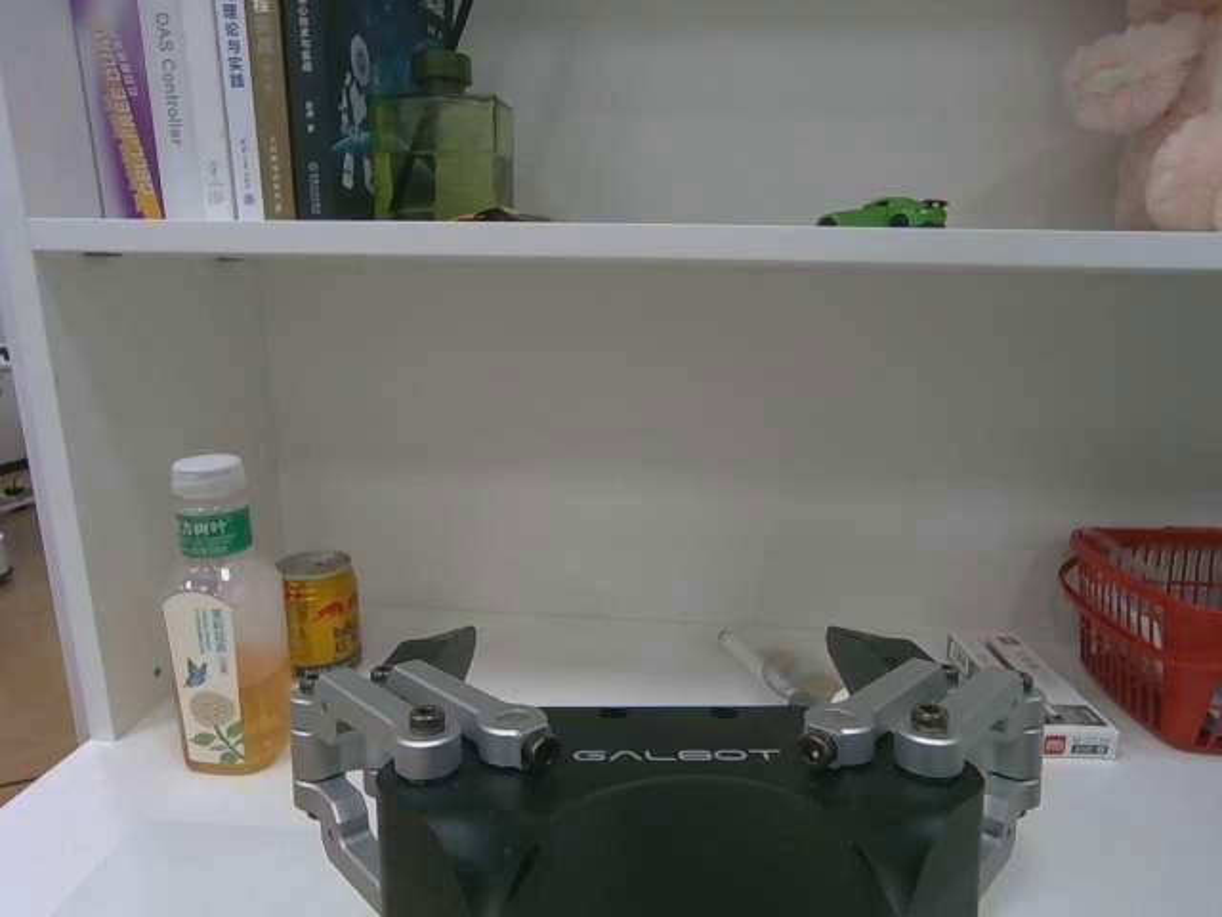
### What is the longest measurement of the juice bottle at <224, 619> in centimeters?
21 centimetres

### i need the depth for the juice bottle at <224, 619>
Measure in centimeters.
46 centimetres

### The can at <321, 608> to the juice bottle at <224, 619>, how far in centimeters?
13 centimetres

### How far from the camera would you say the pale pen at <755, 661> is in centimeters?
62 centimetres

